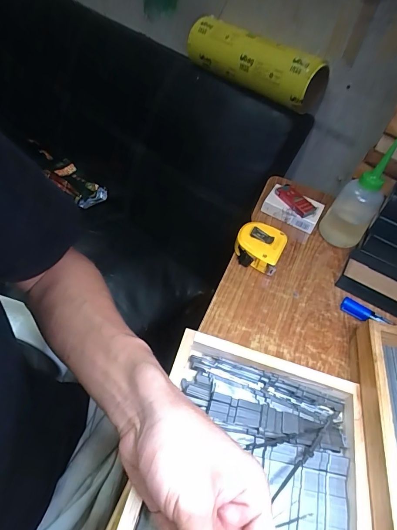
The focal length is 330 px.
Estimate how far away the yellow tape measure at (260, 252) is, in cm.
47.0
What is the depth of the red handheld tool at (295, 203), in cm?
51.9
